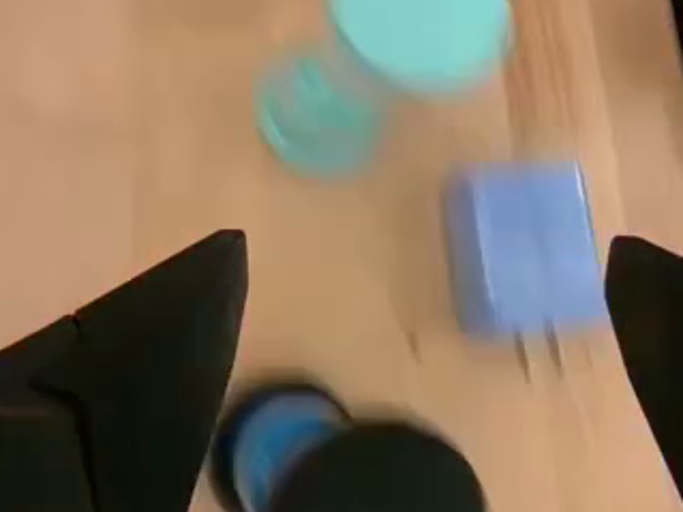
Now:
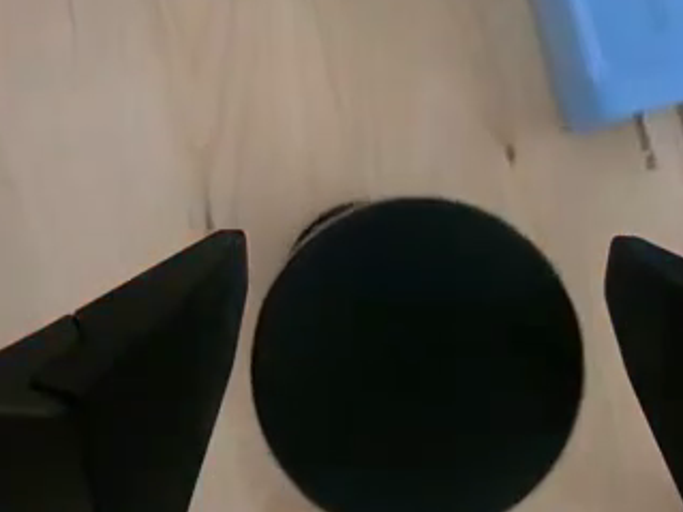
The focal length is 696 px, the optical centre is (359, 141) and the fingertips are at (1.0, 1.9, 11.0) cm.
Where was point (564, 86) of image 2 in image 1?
[464, 299]
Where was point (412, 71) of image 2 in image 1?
[344, 263]
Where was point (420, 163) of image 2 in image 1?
[344, 340]
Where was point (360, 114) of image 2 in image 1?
[300, 291]
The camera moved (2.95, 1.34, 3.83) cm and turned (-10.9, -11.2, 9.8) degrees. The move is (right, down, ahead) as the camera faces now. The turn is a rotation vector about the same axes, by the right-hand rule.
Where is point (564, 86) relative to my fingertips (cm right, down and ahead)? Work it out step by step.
Match in image 1: (464, 299)
Lens distortion: small
Corrected for the turn = (464, 299) rotated by (10.9, 11.2, -9.8) degrees = (620, 136)
Disparity in x = 620 − 564 = 56 px
Pixels from centre = 620 − 359 = 261 px
Depth = (focal length × move right − pixels from centre × move ahead) / disparity = (696 × 2.95 − 261 × 3.83) / 56 = (2053.2 − 999.63) / 56 = 1053.57 / 56 = 18.8 cm
Right of the camera = (x − centre x) × depth / focal length = (564 − 359) × 18.8 / 696 = 5.5 cm
Down from the camera = (y − centre y) × depth / focal length = (86 − 141) × 18.8 / 696 = -1.5 cm
From the fingertips = (right, down, depth) − fingertips = (5.5, -1.5, 18.8) − (1.0, 1.9, 11.0) = (4.5, -3.4, 7.8) cm
If I closed now, would that point be between the fingertips? no
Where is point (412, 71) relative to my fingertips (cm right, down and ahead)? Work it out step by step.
Match in image 1: (344, 263)
Lens distortion: small
Corrected for the turn = (344, 263) rotated by (10.9, 11.2, -9.8) degrees = (490, 120)
Disparity in x = 490 − 412 = 78 px
Pixels from centre = 490 − 359 = 131 px
Depth = (focal length × move right − pixels from centre × move ahead) / disparity = (696 × 2.95 − 131 × 3.83) / 78 = (2053.2 − 501.73) / 78 = 1551.47 / 78 = 19.9 cm
Right of the camera = (x − centre x) × depth / focal length = (412 − 359) × 19.9 / 696 = 1.5 cm
Down from the camera = (y − centre y) × depth / focal length = (71 − 141) × 19.9 / 696 = -2.0 cm
From the fingertips = (right, down, depth) − fingertips = (1.5, -2.0, 19.9) − (1.0, 1.9, 11.0) = (0.5, -3.9, 8.9) cm
If I closed now, would that point be between the fingertips? no
